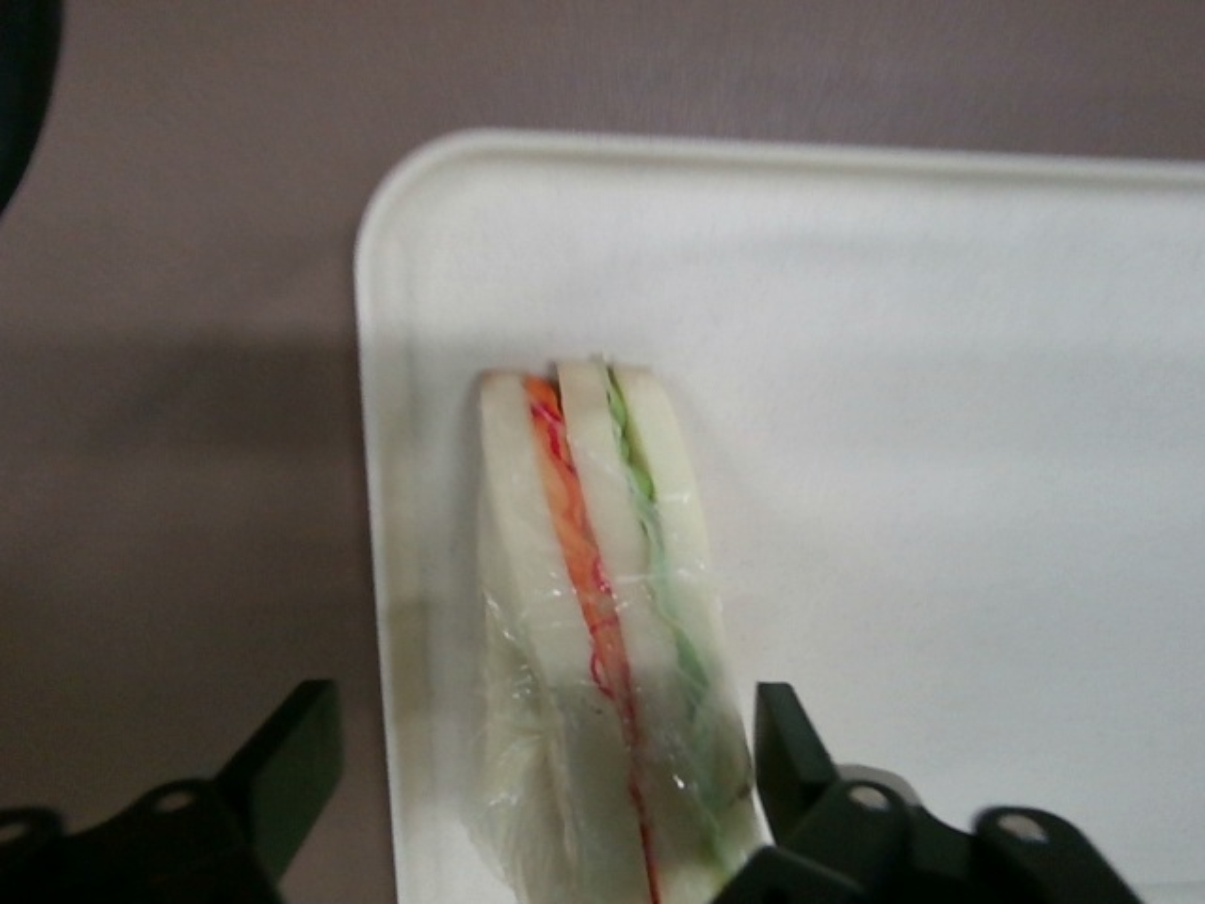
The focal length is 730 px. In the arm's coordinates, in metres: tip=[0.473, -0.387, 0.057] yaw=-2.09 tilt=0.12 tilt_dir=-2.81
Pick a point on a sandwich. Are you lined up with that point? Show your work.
Sandwich: at (603, 622)
Going straight down, the gripper lands at: (553, 695)
Offset right in the image ≈ 0.011 m
Offset up in the image ≈ 0.020 m
Image right, in the arm's axes = (cos(yaw), sin(yaw)) = (cos(-2.09), sin(-2.09)) = (-0.496, -0.868)
Image up, in the arm's axes = (-sin(yaw), cos(yaw)) = (0.868, -0.496)
Move = offset right × image right + offset up × image up = 0.011 × (-0.496, -0.868) + 0.020 × (0.868, -0.496) = (0.012, -0.019) m
Goal = tip + move = (0.473, -0.387) + (0.012, -0.019) = (0.485, -0.406) m
Length of the move = √(0.012² + (-0.019)²) = 0.022 m
Lined up (within 0.02 m)? 0.022 ≥ 0.02, so no
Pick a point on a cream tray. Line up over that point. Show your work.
Cream tray: at (942, 377)
Going straight down, the gripper lands at: (553, 695)
Offset right in the image ≈ 0.115 m
Offset up in the image ≈ 0.062 m
Image right, in the arm's axes = (cos(yaw), sin(yaw)) = (cos(-2.09), sin(-2.09)) = (-0.496, -0.868)
Image up, in the arm's axes = (-sin(yaw), cos(yaw)) = (0.868, -0.496)
Move = offset right × image right + offset up × image up = 0.115 × (-0.496, -0.868) + 0.062 × (0.868, -0.496) = (-0.003, -0.131) m
Goal = tip + move = (0.473, -0.387) + (-0.003, -0.131) = (0.470, -0.518) m
Length of the move = √((-0.003)² + (-0.131)²) = 0.131 m
Lined up to begin with (within 0.02 m)? 0.131 ≥ 0.02, so no
